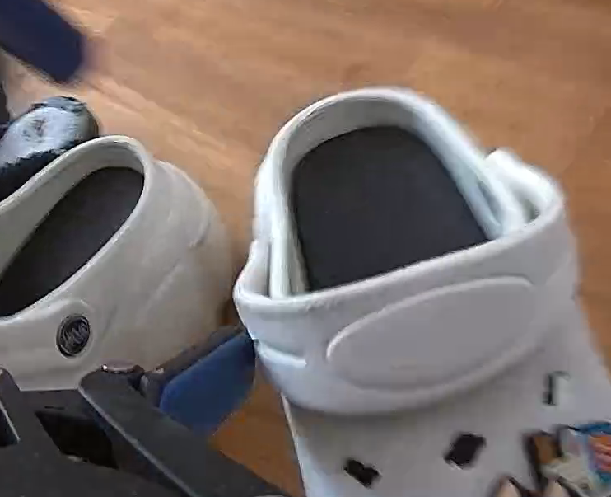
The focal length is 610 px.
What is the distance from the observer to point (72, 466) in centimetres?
7.1

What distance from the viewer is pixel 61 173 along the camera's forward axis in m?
0.230

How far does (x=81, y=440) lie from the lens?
0.289ft

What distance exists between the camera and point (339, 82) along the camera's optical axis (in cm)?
30.2

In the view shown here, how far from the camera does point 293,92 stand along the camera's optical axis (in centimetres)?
30.8

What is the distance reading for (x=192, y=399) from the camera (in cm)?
10.8

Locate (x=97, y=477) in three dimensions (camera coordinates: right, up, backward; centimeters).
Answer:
(-2.7, -2.8, -6.9)

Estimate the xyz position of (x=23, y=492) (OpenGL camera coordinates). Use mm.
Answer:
(-36, -29, -66)

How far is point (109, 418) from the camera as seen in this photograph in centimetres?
8.4

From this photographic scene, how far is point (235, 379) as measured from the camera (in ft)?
0.415

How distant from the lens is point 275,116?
0.989 feet
